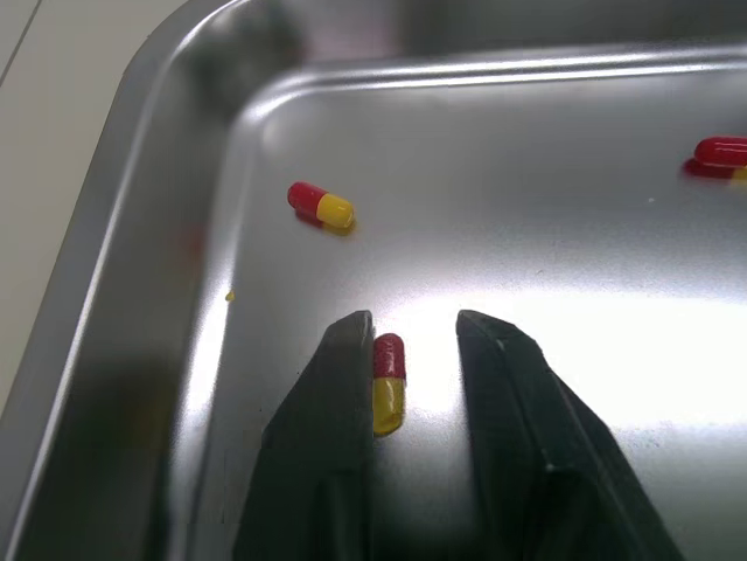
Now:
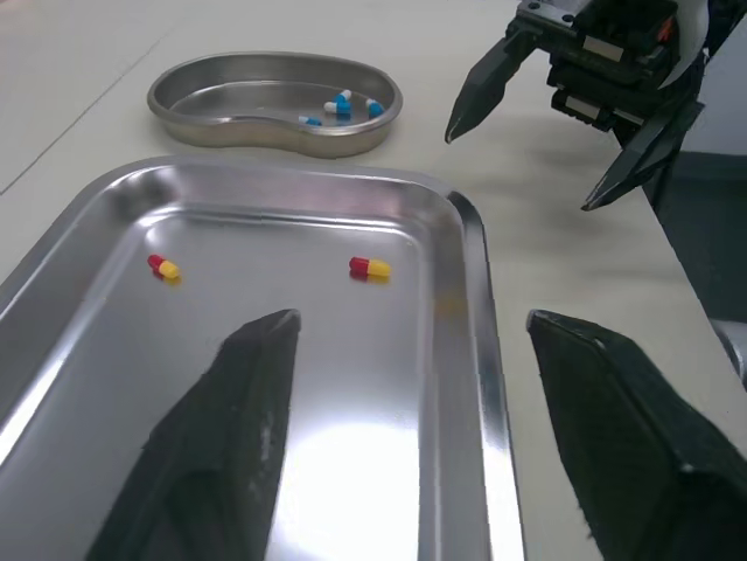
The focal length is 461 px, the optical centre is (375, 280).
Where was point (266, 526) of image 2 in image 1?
on the gripper
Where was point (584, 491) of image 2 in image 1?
on the gripper
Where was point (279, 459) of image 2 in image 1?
on the gripper
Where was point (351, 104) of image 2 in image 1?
out of view
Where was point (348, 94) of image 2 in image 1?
out of view
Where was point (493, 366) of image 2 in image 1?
out of view
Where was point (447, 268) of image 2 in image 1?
out of view
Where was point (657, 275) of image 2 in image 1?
out of view
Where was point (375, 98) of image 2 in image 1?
out of view
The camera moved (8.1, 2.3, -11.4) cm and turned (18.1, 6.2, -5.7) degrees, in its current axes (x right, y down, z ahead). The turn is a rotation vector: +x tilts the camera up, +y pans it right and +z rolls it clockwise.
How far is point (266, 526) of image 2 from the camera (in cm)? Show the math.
Same point in image 1: it moves with the camera, so can't triangulate
Depth by eye ≈ 7.4 cm
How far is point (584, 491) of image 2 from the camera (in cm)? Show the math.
Same point in image 1: it moves with the camera, so can't triangulate
Depth by eye ≈ 7.6 cm
